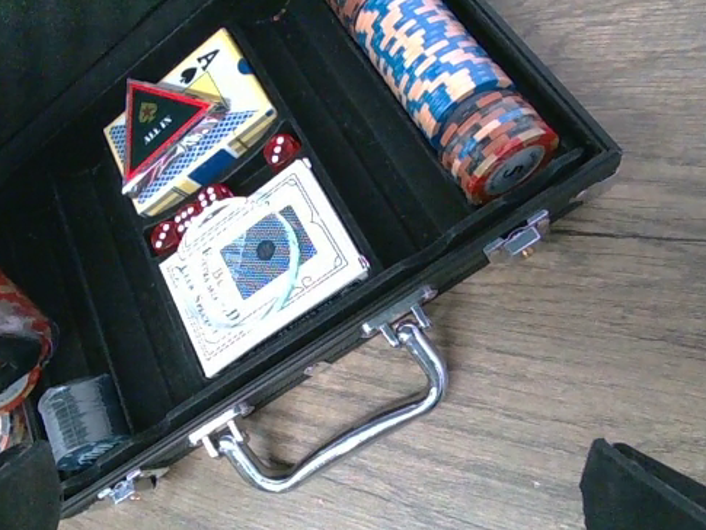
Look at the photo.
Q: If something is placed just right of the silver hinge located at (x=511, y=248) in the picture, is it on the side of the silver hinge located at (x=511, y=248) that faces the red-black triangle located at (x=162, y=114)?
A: no
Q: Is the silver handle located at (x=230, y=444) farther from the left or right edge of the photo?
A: right
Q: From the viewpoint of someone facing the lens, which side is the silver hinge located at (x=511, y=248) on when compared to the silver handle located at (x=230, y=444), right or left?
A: left
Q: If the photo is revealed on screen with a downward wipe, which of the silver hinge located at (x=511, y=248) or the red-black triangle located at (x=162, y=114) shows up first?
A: the red-black triangle
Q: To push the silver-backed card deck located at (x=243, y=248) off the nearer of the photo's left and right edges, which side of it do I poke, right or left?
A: right
